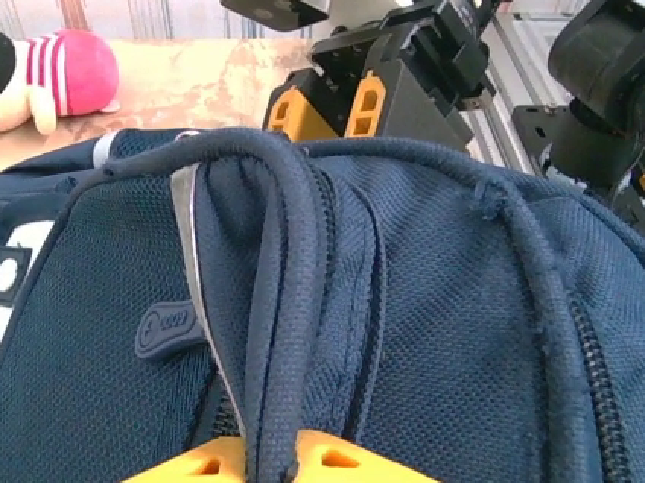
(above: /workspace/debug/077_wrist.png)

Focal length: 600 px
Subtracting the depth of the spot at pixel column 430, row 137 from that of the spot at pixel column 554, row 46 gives 20 centimeters.
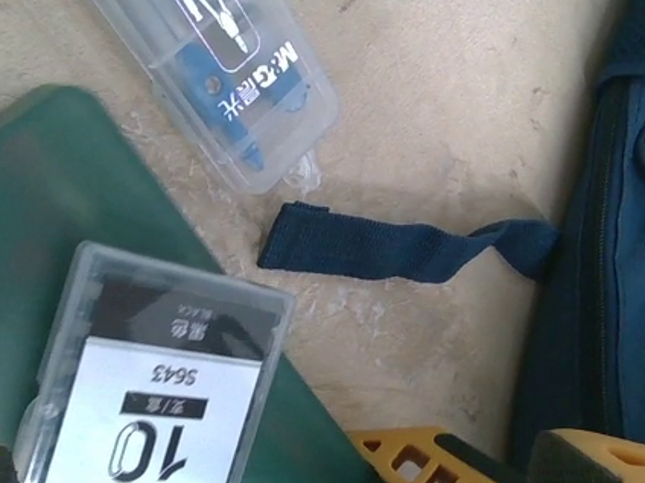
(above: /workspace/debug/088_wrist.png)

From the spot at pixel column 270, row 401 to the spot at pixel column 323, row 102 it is 9 centimeters.
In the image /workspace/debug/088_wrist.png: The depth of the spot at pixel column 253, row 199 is 18 centimeters.
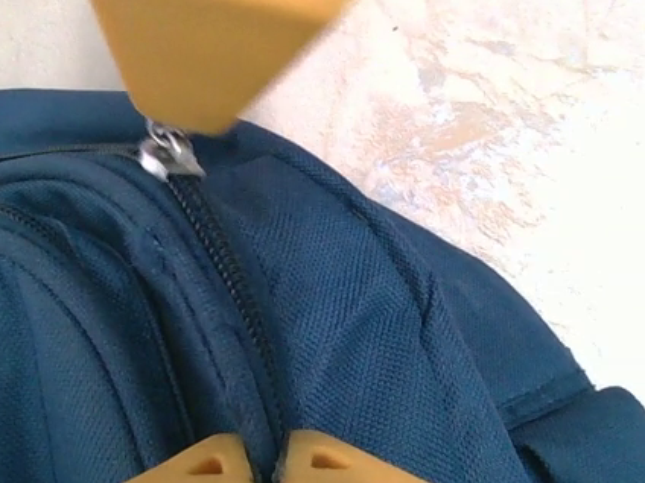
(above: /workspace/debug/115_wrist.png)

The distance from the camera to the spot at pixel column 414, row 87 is 23 centimeters.
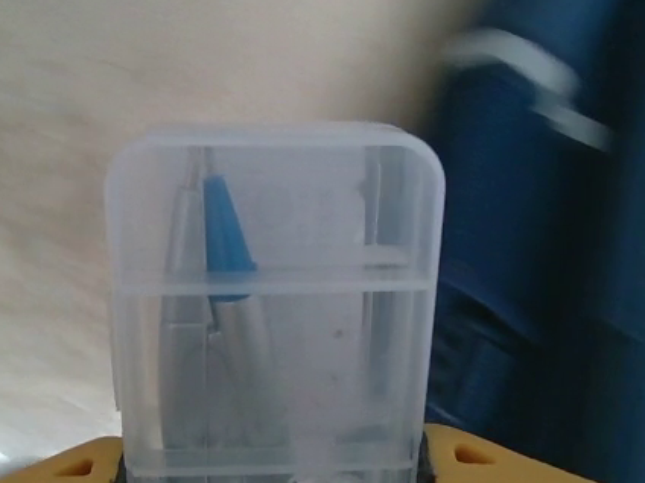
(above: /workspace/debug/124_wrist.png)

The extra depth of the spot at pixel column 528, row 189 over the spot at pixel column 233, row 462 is 12 centimeters.
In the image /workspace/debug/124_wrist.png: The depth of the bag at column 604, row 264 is 19 centimeters.
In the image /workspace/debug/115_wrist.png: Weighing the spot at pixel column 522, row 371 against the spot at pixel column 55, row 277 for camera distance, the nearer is the spot at pixel column 55, row 277.
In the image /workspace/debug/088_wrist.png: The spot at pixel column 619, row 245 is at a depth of 25 centimeters.
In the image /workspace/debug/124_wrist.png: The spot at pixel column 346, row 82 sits 22 centimeters from the camera.
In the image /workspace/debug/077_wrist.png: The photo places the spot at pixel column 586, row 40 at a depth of 44 centimeters.
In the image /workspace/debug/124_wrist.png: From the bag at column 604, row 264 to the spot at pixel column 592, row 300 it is 1 centimeter.
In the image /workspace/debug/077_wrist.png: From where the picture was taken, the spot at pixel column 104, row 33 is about 73 centimeters away.
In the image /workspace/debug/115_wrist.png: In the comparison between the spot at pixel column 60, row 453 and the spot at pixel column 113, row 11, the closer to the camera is the spot at pixel column 113, row 11.
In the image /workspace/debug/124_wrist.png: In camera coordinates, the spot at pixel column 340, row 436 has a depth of 8 centimeters.
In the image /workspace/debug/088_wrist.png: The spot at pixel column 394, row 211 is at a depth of 22 centimeters.
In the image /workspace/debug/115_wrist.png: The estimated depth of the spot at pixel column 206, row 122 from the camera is 10 centimeters.
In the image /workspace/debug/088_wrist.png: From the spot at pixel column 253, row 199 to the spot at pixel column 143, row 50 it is 5 centimeters.
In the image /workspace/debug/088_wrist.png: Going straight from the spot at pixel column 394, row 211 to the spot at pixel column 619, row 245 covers 10 centimeters.
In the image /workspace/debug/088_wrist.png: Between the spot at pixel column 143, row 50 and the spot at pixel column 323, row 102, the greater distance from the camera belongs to the spot at pixel column 323, row 102.
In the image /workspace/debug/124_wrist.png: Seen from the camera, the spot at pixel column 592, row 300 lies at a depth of 18 centimeters.
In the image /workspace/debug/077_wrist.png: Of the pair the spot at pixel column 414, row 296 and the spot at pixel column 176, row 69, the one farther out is the spot at pixel column 176, row 69.
